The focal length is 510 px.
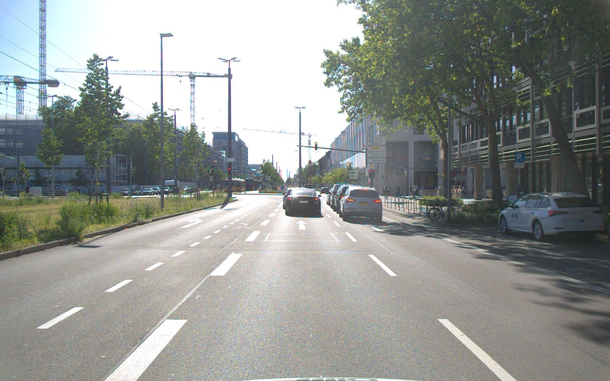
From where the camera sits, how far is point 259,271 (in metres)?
9.40

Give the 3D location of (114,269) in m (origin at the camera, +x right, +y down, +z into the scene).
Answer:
(-3.59, 1.44, 9.42)

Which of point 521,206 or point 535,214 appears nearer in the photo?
point 535,214

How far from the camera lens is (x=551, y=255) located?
12.4 meters

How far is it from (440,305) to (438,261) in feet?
14.4

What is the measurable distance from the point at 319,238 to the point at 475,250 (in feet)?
15.3

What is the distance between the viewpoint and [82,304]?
6.61 meters

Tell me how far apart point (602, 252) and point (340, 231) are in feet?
26.7

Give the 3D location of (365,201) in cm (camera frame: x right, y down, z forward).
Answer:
(263, 61, 2427)

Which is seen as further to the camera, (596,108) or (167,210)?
(596,108)

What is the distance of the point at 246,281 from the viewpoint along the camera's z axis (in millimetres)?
8404

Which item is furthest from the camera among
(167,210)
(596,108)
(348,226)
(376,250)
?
(596,108)

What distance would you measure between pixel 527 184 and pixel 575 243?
1257 inches

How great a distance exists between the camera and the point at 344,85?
3359 centimetres

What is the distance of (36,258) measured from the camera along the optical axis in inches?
418

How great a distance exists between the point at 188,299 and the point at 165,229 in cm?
1149

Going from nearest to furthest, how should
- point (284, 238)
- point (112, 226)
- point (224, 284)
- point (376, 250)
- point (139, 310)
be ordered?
1. point (139, 310)
2. point (224, 284)
3. point (376, 250)
4. point (284, 238)
5. point (112, 226)

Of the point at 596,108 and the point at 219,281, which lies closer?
the point at 219,281

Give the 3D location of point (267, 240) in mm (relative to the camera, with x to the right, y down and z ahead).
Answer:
(-1248, 1484, 15118)

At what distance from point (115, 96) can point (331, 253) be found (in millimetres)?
11905

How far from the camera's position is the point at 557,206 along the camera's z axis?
15.5 metres

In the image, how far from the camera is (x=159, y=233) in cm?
1663

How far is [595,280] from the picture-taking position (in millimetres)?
8851
